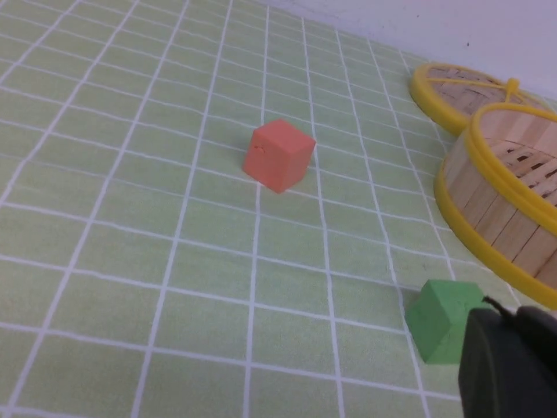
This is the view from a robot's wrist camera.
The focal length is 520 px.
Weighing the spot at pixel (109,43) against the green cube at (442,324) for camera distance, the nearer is the green cube at (442,324).
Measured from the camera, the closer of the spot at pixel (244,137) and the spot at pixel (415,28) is the spot at pixel (244,137).
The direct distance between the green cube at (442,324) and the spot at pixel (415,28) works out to 55.7cm.
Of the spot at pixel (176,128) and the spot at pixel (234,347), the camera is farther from the spot at pixel (176,128).
